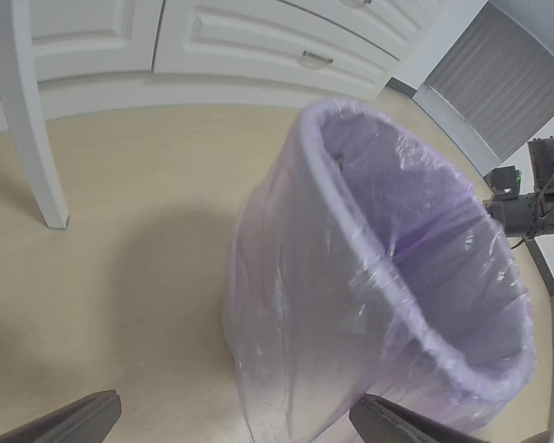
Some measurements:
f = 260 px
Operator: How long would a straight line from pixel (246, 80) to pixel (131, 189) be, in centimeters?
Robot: Around 39.7 cm, point to point.
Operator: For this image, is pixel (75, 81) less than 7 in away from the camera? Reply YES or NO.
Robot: NO
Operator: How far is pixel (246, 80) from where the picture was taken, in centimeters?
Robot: Close to 58.2 cm.
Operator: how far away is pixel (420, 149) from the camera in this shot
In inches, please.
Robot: It's about 9.3 in away.
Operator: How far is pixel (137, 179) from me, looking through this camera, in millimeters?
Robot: About 362 mm.
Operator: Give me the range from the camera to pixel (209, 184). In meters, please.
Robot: I'd say 0.417 m.
